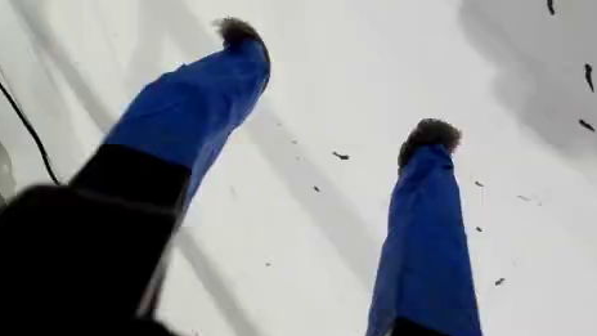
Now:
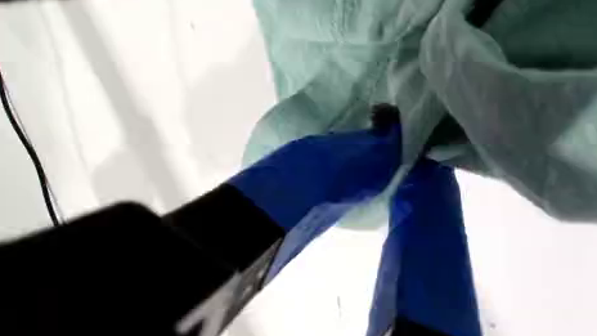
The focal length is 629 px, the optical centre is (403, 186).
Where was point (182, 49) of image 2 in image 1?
[104, 47]
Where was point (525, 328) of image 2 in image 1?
[312, 123]
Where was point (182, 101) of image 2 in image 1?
[114, 88]
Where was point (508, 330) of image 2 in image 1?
[306, 131]
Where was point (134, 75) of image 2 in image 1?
[89, 88]
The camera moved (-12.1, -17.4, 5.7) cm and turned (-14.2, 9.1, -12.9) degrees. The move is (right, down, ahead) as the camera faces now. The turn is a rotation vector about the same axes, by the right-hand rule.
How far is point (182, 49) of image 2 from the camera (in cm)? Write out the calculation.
Same point in image 1: (104, 47)
Lens distortion: small
Without the rotation = (104, 47) rotated by (14.2, -9.1, 12.9) degrees = (-5, -246)
Shift in y = -246 - 49 = -295 px
Pixels from centre = -246 - 186 = -432 px
Depth = (focal length * move down - pixels from centre * move ahead) / shift = (629 * (-17.4) - (-432) * 5.7) / (-295) = (-10944.6 - (-2462.4)) / (-295) = -8482.2 / (-295) = 28.8 cm
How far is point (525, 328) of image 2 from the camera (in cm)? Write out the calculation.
Same point in image 1: (312, 123)
Lens distortion: small
Without the rotation = (312, 123) rotated by (14.2, -9.1, 12.9) degrees = (235, -80)
Shift in y = -80 - 328 = -408 px
Pixels from centre = -80 - 186 = -266 px
Depth = (focal length * move down - pixels from centre * move ahead) / shift = (629 * (-17.4) - (-266) * 5.7) / (-408) = (-10944.6 - (-1516.2)) / (-408) = -9428.4 / (-408) = 23.1 cm
